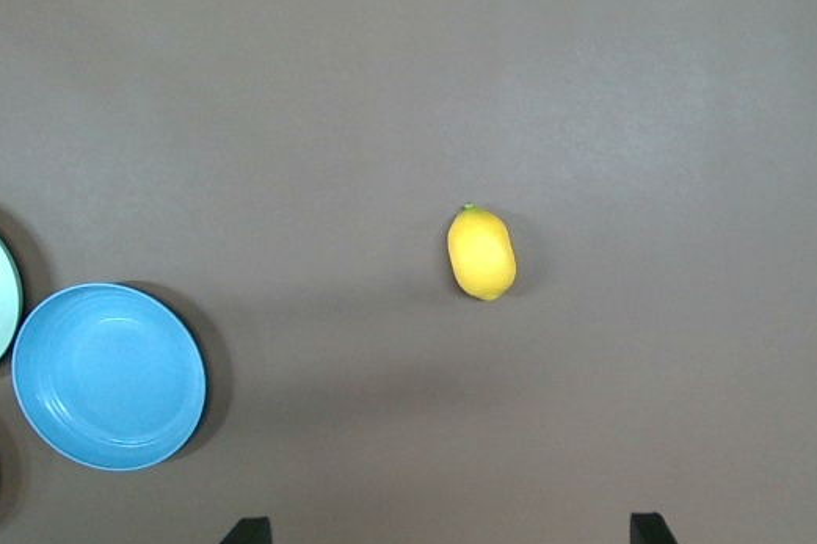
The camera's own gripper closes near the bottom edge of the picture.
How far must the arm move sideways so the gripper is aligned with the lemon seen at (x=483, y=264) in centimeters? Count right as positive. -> 0.6
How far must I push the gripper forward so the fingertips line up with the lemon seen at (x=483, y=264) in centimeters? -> 40.0
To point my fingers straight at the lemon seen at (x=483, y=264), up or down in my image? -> up
